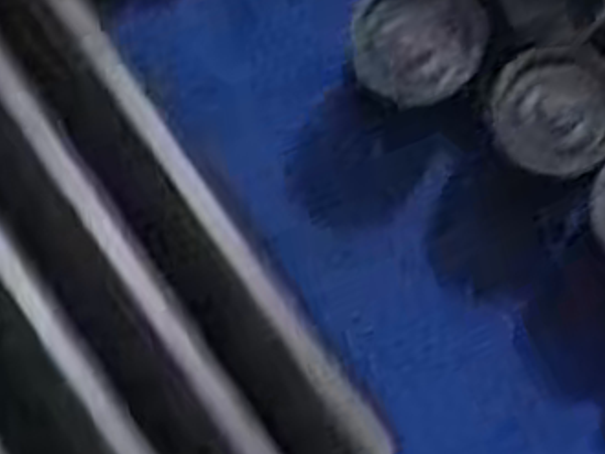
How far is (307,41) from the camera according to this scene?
367 millimetres

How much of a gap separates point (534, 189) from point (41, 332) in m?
0.130

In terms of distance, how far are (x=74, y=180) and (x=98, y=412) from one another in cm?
6.1

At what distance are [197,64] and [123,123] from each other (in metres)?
0.026

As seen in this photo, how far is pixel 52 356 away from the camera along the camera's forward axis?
35.1 cm

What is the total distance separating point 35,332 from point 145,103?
0.066m

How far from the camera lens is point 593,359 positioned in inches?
13.88

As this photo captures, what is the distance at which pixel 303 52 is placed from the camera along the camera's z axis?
36.7 cm

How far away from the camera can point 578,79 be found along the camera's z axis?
0.355 metres

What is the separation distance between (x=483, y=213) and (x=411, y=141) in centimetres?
2.7

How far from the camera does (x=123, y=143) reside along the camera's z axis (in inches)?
14.34

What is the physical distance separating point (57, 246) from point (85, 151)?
26 millimetres

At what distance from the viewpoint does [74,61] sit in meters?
0.371

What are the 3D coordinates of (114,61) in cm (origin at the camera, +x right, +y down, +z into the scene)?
(-4.9, -4.4, 37.1)

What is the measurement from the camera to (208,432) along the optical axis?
34.5 centimetres

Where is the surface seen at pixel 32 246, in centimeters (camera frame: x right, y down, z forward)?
(-6.9, 0.5, 35.9)

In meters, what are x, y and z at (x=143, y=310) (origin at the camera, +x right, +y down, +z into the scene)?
(-0.040, 0.021, 0.354)

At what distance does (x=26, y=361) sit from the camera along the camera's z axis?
1.149 ft
